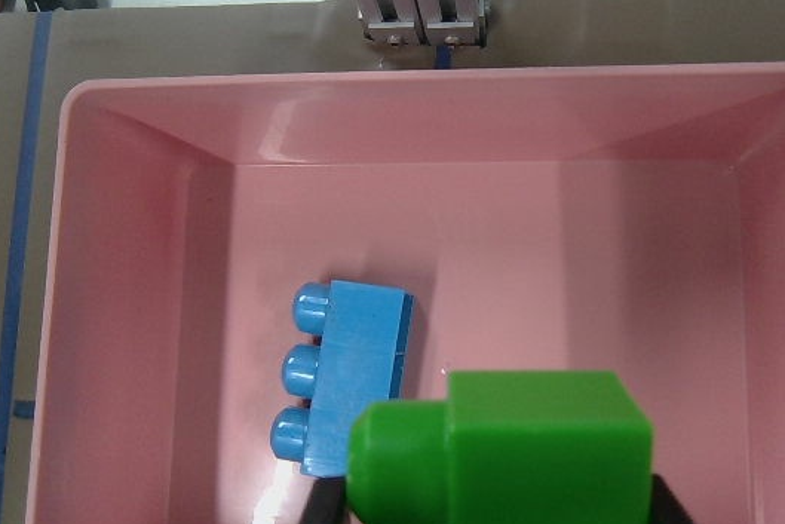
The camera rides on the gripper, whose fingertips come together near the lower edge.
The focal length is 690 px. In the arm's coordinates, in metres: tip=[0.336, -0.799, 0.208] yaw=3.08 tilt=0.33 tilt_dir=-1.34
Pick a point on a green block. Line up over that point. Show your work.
Green block: pixel (526, 468)
Spot straight below the gripper: (485, 508)
Error right in the picture ~ 0.009 m
Error up in the picture ~ 0.013 m
Picture right, in the arm's axes = (cos(yaw), sin(yaw)) = (cos(3.08), sin(3.08)) = (-0.998, 0.062)
Picture up, in the arm's axes = (-sin(yaw), cos(yaw)) = (-0.062, -0.998)
Move = error right * picture right + error up * picture up = 0.009 * (-0.998, 0.062) + 0.013 * (-0.062, -0.998) = (-0.010, -0.012) m
Goal = tip + move = (0.336, -0.799) + (-0.010, -0.012) = (0.326, -0.811) m
Length of the move = sqrt((-0.010)**2 + (-0.012)**2) = 0.016 m
Lined up already (within 0.02 m)? 0.016 < 0.02, so yes
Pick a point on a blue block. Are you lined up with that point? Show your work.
Blue block: pixel (350, 371)
Spot straight below the gripper: (485, 508)
Error right in the picture ~ -0.070 m
Error up in the picture ~ 0.040 m
Picture right, in the arm's axes = (cos(yaw), sin(yaw)) = (cos(3.08), sin(3.08)) = (-0.998, 0.062)
Picture up, in the arm's axes = (-sin(yaw), cos(yaw)) = (-0.062, -0.998)
Move = error right * picture right + error up * picture up = -0.070 * (-0.998, 0.062) + 0.040 * (-0.062, -0.998) = (0.067, -0.044) m
Goal = tip + move = (0.336, -0.799) + (0.067, -0.044) = (0.403, -0.843) m
Length of the move = sqrt(0.067**2 + (-0.044)**2) = 0.080 m
Lined up (within 0.02 m)? 0.080 >= 0.02, so no
